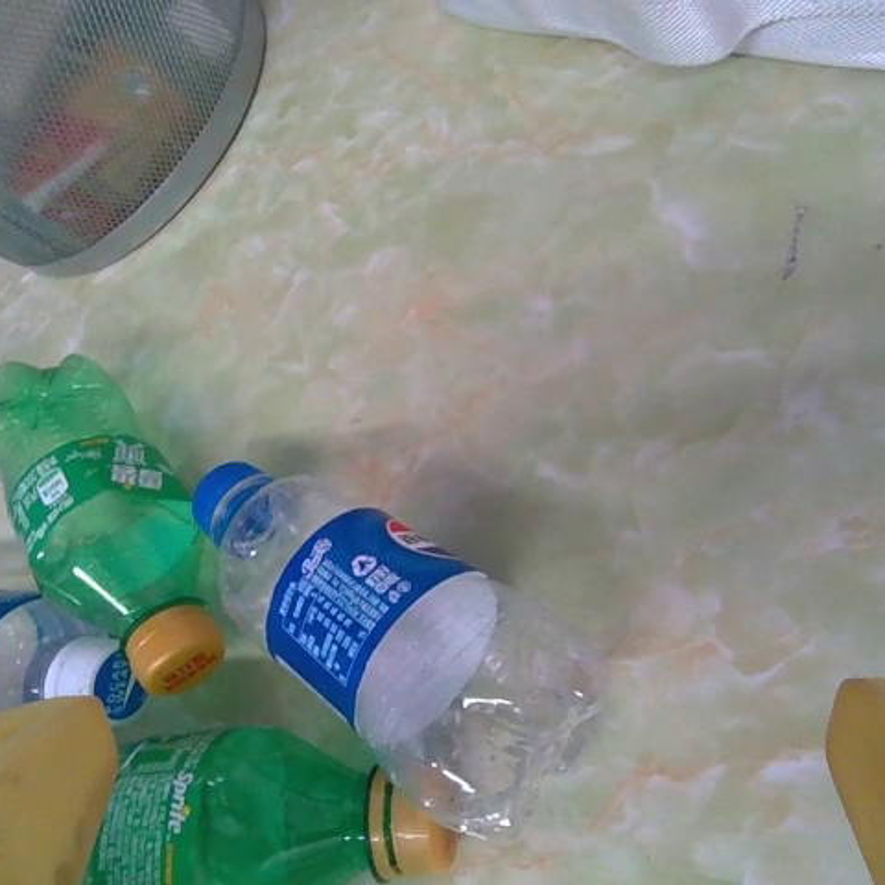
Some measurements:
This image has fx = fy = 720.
- Turning the picture a quarter turn clockwise, is the blue-capped bottle seen at [469, 690] then below or above the green bottle seen at [100, 507]?
- Below.
- In which direction, leftward or rightward from the camera, would a sideways sweep of the green bottle seen at [100, 507] bring it into contact with the blue-capped bottle seen at [469, 690]?
- Rightward.
